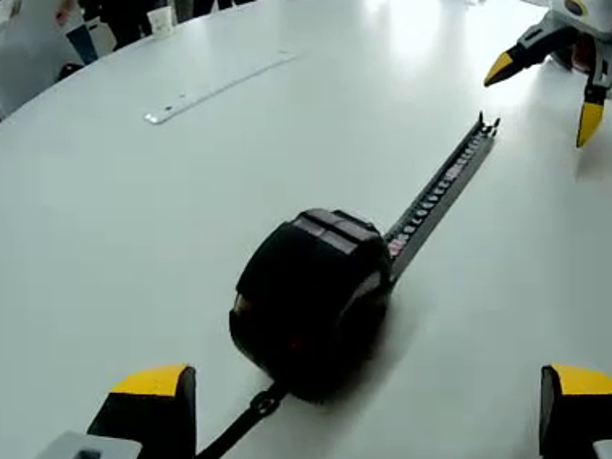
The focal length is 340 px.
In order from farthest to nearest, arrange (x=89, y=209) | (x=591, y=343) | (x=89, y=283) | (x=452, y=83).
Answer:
(x=452, y=83) → (x=89, y=209) → (x=89, y=283) → (x=591, y=343)

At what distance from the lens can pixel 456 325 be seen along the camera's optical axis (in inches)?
7.63

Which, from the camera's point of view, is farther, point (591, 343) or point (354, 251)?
point (591, 343)

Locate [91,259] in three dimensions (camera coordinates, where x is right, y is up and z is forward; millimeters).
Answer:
(-196, -29, 263)

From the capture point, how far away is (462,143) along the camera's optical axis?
298mm

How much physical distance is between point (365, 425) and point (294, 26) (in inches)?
31.49

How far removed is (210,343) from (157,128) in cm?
31.4

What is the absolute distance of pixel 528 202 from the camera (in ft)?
0.843

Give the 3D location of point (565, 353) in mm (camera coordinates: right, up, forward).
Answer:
(163, -86, 163)

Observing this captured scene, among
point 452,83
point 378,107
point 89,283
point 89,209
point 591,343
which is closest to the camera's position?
point 591,343

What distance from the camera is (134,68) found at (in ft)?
2.036

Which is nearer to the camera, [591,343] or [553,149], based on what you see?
[591,343]

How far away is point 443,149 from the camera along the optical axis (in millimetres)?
320

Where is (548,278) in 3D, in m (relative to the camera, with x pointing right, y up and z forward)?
(0.176, -0.040, 0.203)

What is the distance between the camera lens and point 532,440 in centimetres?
13.4

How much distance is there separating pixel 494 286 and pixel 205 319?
199 mm

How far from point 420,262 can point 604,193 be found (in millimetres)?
236

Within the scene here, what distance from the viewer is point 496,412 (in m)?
0.151

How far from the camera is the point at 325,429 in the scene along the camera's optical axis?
163 mm

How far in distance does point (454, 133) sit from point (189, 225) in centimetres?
28.9

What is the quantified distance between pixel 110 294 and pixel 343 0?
1113mm

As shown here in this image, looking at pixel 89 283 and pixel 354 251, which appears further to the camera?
pixel 89 283

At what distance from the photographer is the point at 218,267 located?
0.806ft
